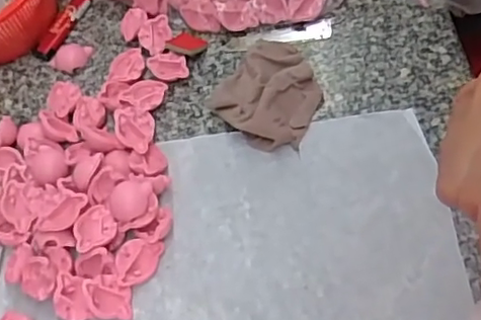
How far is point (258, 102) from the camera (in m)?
0.470
